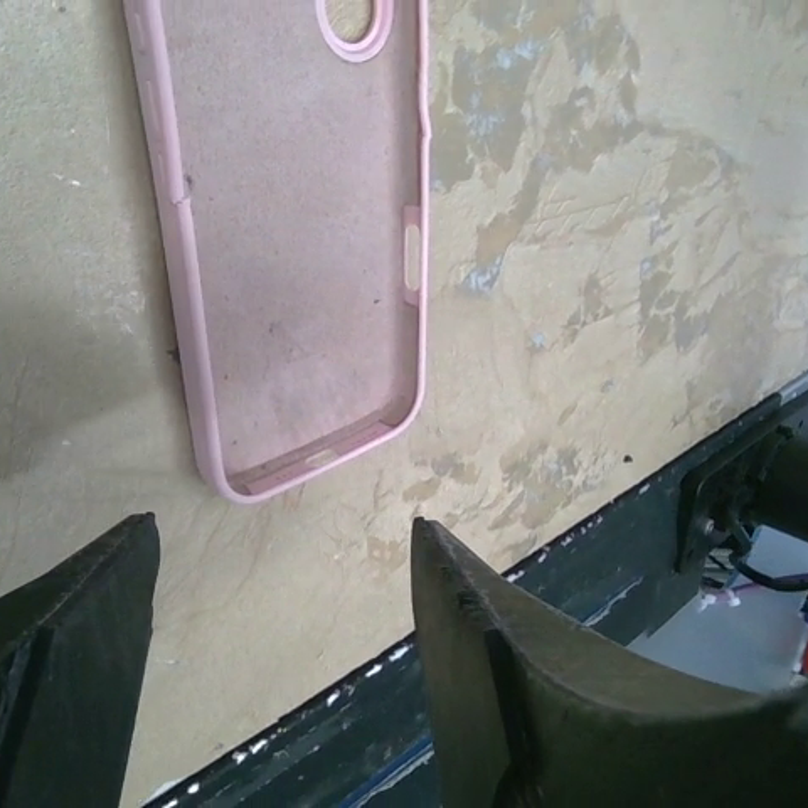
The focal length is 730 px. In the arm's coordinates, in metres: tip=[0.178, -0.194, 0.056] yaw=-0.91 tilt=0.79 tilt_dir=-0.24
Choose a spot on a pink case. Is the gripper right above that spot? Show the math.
Pink case: at (283, 108)
Spot straight below the gripper: (166, 447)
Gap right in the image: about 0.036 m
Gap up in the image: about 0.080 m
Image right, in the arm's axes = (cos(yaw), sin(yaw)) = (cos(-0.91), sin(-0.91)) = (0.614, -0.790)
Image up, in the arm's axes = (-sin(yaw), cos(yaw)) = (0.790, 0.614)
Move = gap right * image right + gap up * image up = 0.036 * (0.614, -0.790) + 0.080 * (0.790, 0.614) = (0.085, 0.021) m
Target = tip + move = (0.178, -0.194) + (0.085, 0.021) = (0.263, -0.173) m
Distance to move = sqrt(0.085^2 + 0.021^2) = 0.088 m
Lined up (within 0.02 m)? 0.088 >= 0.02, so no
